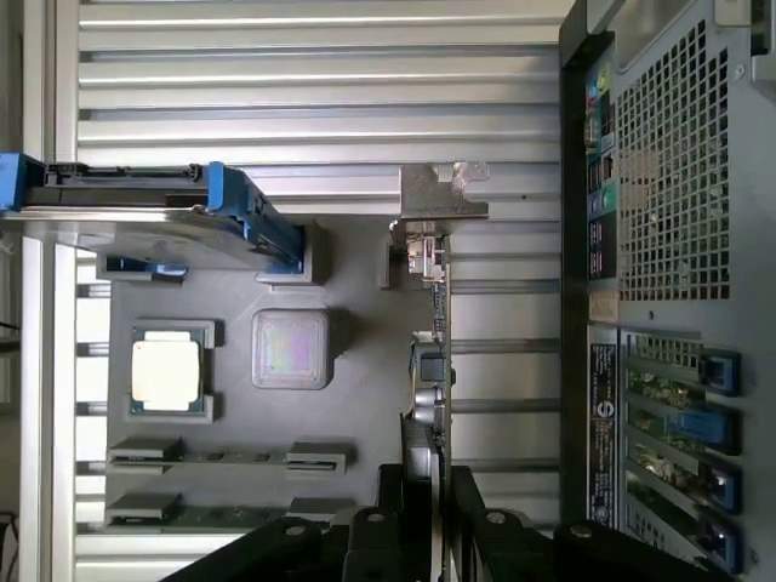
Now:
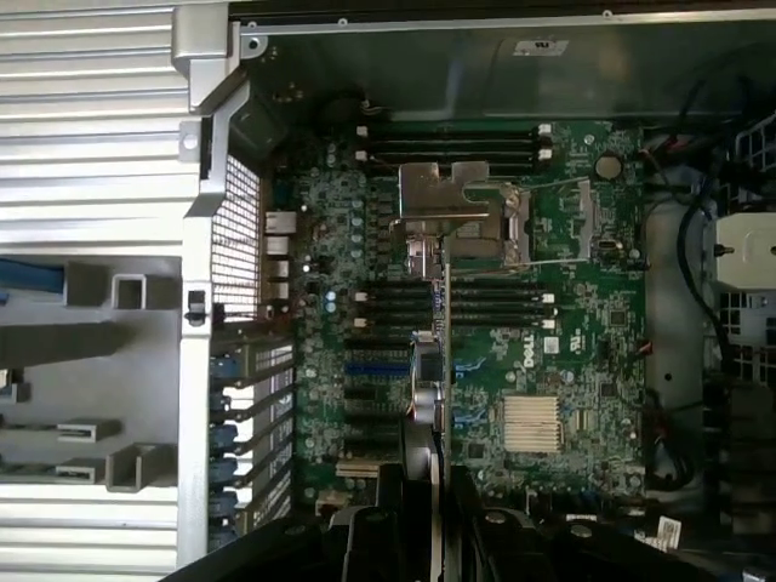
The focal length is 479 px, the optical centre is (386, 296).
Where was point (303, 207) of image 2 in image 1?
hidden
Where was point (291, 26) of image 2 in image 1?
out of view
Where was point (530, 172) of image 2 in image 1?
out of view
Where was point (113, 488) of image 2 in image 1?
hidden
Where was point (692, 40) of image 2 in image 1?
out of view
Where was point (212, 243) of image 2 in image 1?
out of view
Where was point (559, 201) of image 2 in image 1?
out of view
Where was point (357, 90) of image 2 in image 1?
out of view
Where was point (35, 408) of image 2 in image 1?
[231, 429]
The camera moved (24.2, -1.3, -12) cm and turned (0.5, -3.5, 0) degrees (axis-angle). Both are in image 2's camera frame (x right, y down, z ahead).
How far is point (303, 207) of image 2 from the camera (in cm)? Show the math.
Match in image 1: hidden, so can't triangulate
Depth by eye: about 39.7 cm
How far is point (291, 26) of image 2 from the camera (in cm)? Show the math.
Match in image 1: out of view, so can't triangulate
Depth by eye: about 25.8 cm
